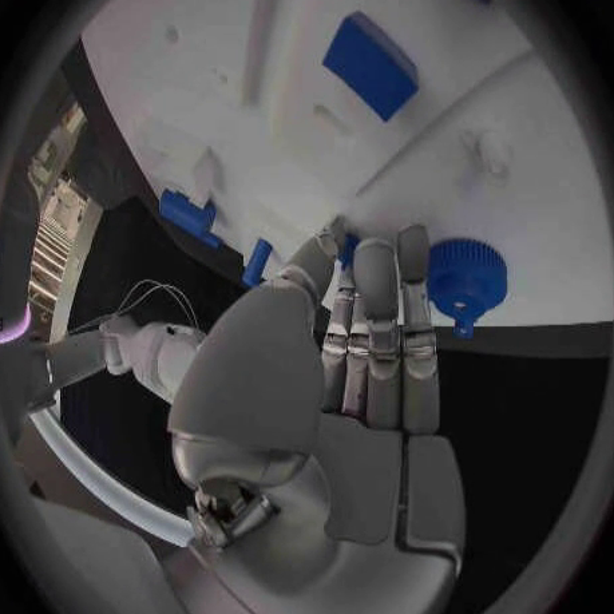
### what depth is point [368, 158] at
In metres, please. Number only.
0.069

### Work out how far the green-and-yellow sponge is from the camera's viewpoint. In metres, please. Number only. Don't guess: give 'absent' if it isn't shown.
absent

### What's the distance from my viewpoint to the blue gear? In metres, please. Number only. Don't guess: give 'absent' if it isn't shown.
0.081

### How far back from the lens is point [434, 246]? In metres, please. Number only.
0.094

